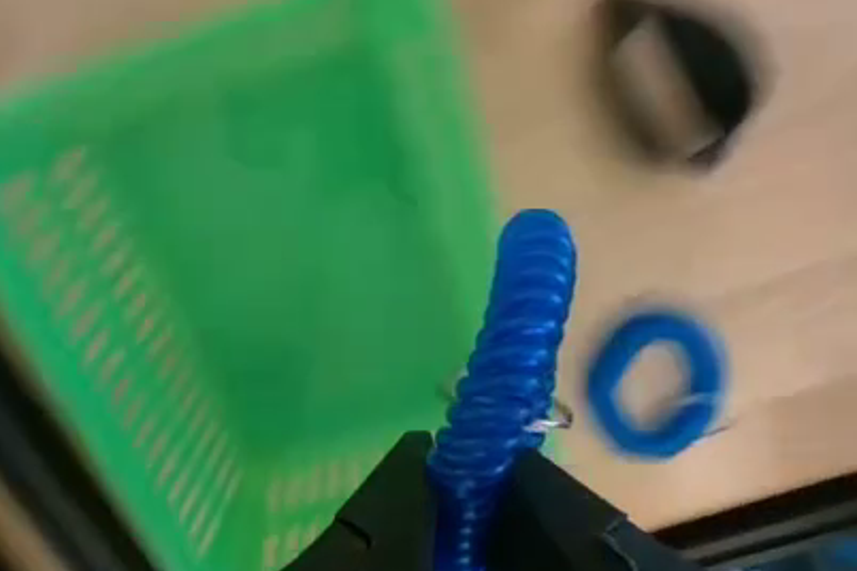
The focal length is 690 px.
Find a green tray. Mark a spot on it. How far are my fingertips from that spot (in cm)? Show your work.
Where the fingertips would meet: at (454, 464), depth ~ 11.0 cm
Green tray: at (235, 273), depth ~ 21.3 cm
Ahead = object depth - fingertip depth = 21.3 - 11.0 = 10.3 cm
Right of the fingertips ~ -5.8 cm
Down from the fingertips ~ -4.1 cm
Straight-line distance = sqrt(ahead**2 + right**2 + down**2) = sqrt(10.3**2 + (-5.8)**2 + (-4.1)**2) = 12.5 cm
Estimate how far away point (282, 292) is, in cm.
21.7
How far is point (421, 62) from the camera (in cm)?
18.8
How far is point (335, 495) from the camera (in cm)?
23.1
